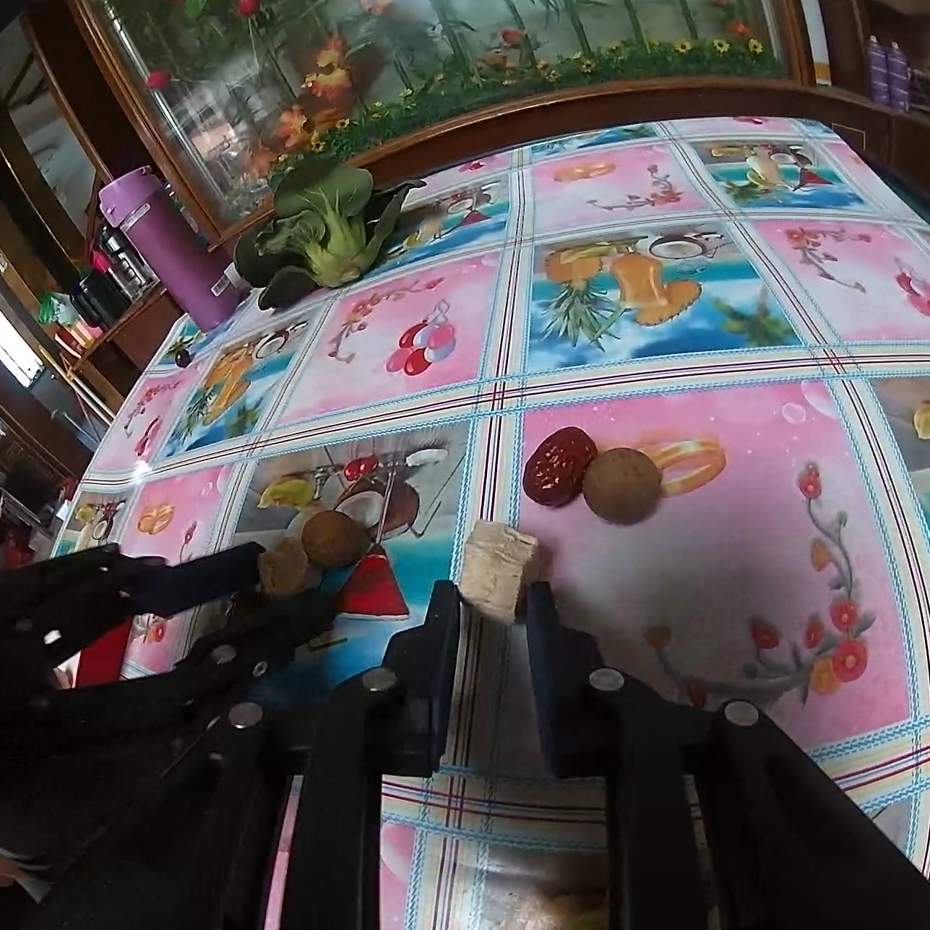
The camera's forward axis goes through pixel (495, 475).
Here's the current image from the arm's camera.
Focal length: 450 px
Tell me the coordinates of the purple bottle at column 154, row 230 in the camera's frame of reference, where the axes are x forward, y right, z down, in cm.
(29.9, -34.1, -25.2)

